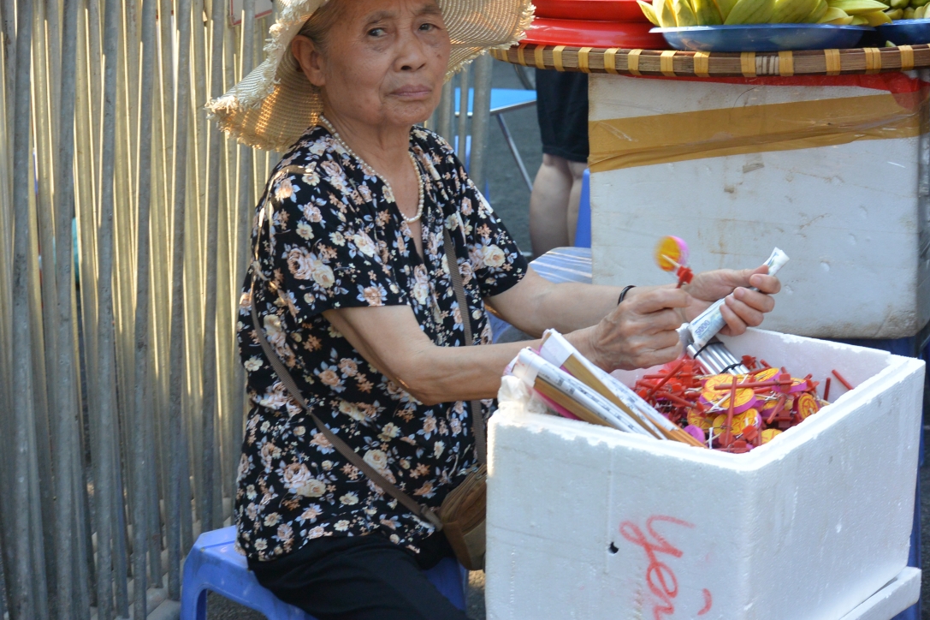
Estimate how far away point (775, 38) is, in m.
2.025
